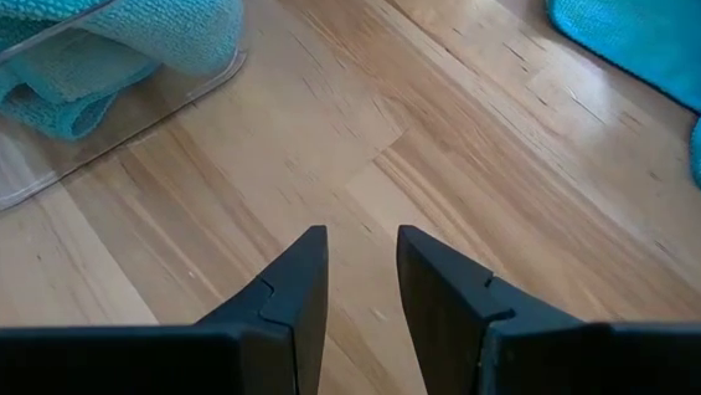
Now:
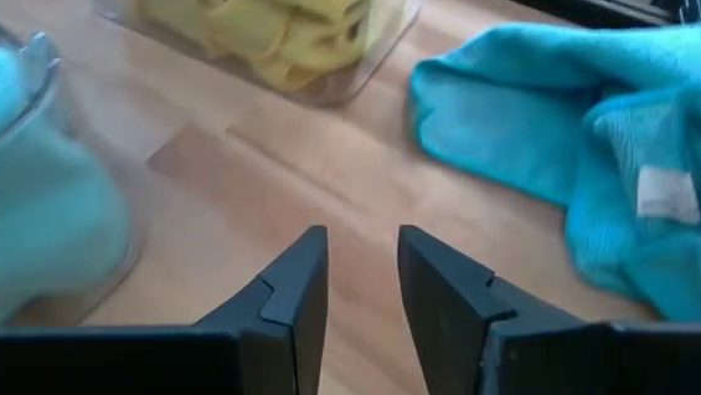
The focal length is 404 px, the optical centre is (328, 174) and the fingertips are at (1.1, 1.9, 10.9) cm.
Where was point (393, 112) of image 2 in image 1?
out of view
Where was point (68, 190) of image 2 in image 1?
out of view
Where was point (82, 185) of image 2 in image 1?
out of view
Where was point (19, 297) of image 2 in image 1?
[148, 57]
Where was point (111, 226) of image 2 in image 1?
[227, 14]
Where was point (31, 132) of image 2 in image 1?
out of view
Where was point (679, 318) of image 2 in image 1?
out of view
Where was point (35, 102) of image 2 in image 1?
out of view
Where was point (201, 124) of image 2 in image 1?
out of view
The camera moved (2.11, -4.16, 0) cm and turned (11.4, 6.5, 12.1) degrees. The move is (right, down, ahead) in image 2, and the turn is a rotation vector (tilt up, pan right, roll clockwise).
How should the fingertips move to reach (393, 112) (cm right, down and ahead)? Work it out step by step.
Same point in image 1: out of view, so can't triangulate
Estimated depth: about 25.2 cm
Right of the camera = (x - centre x) * depth / focal length = (393 - 328) * 25.2 / 404 = 4.1 cm
Down from the camera = (y - centre y) * depth / focal length = (112 - 174) * 25.2 / 404 = -3.9 cm
Offset = (right, down, depth) - fingertips = (4.1, -3.9, 25.2) - (1.1, 1.9, 10.9) = (3.0, -5.8, 14.3) cm
If I closed now, would that point be between the fingertips? no
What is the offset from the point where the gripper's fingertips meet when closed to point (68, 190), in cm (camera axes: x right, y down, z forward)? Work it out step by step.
Same point in image 1: out of view, so can't triangulate
Estimated depth: about 14.5 cm
Right of the camera = (x - centre x) * depth / focal length = (68 - 328) * 14.5 / 404 = -9.3 cm
Down from the camera = (y - centre y) * depth / focal length = (190 - 174) * 14.5 / 404 = 0.6 cm
Offset = (right, down, depth) - fingertips = (-9.3, 0.6, 14.5) - (1.1, 1.9, 10.9) = (-10.4, -1.3, 3.6) cm
If I closed now, would that point be between the fingertips? no
